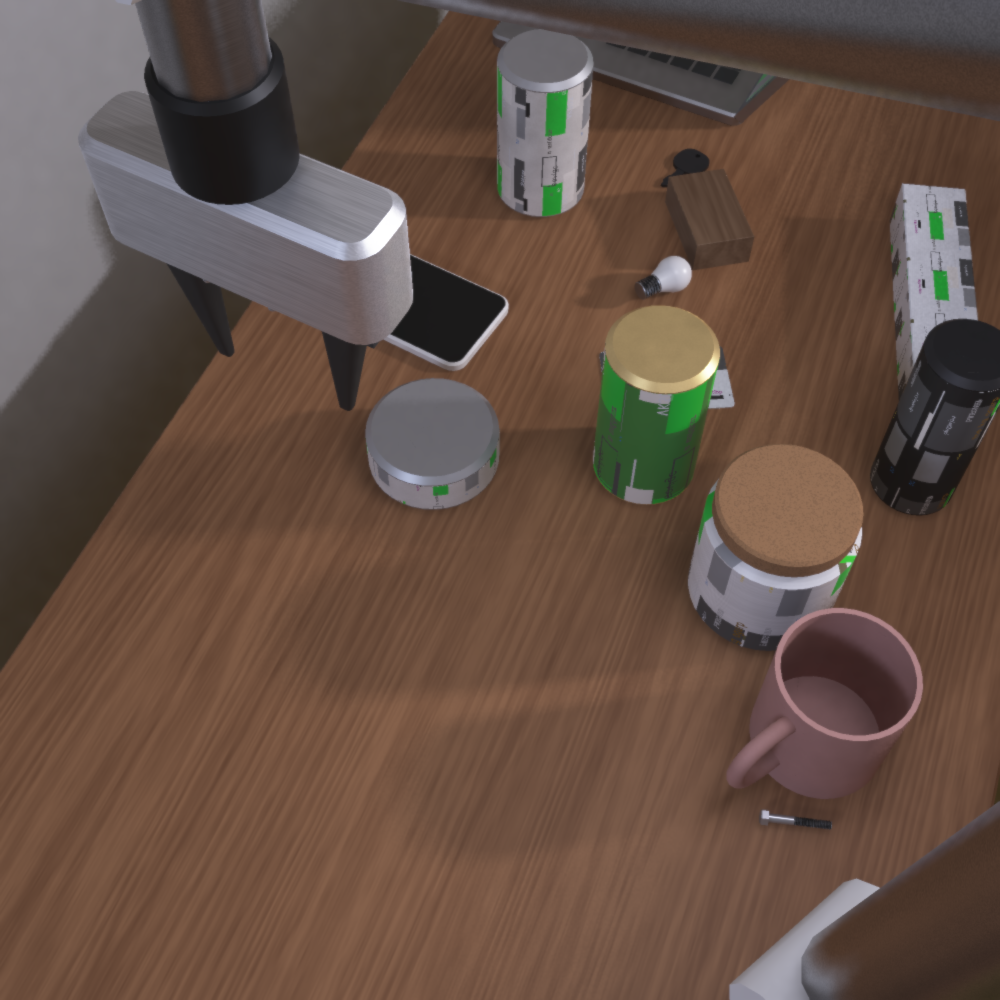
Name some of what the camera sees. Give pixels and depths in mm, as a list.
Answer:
- jar [774, 543]: 689 mm
- block [709, 219]: 927 mm

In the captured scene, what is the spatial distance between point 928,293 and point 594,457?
0.856 ft

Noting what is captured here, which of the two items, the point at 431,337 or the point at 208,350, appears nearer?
the point at 431,337

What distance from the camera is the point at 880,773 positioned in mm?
722

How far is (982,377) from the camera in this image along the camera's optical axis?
27.87 inches

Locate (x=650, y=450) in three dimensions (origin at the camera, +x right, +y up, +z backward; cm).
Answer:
(9.0, 3.0, -76.8)

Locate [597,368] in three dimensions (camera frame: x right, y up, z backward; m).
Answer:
(0.067, 0.090, -0.884)

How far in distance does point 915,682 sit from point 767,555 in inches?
3.92

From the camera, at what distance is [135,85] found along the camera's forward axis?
0.977m

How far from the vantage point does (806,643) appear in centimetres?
71.2

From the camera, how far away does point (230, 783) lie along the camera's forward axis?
0.718 meters

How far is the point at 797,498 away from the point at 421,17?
0.975 metres

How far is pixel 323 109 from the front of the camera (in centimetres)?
130.2

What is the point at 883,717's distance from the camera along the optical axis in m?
0.723

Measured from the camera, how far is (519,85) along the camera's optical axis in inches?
34.13

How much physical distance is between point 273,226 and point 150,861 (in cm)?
37.3

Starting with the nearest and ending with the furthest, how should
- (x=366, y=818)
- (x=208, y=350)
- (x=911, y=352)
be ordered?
(x=366, y=818) → (x=911, y=352) → (x=208, y=350)
